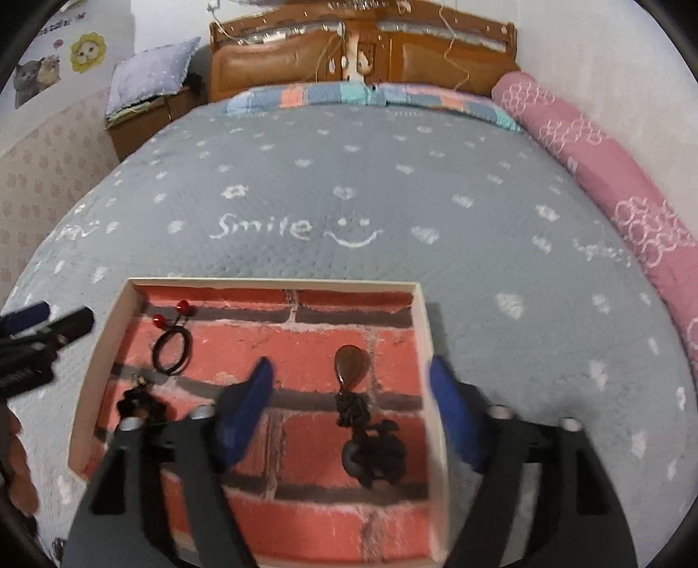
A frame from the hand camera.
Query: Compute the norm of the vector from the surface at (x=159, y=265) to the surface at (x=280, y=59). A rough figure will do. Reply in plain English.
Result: A straight line from the surface at (x=159, y=265) to the surface at (x=280, y=59) would be 137cm long.
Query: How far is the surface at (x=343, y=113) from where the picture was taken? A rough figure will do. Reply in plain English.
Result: The camera is separated from the surface at (x=343, y=113) by 79cm.
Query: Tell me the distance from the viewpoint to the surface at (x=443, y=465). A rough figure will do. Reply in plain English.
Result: The range from the camera to the surface at (x=443, y=465) is 14cm.
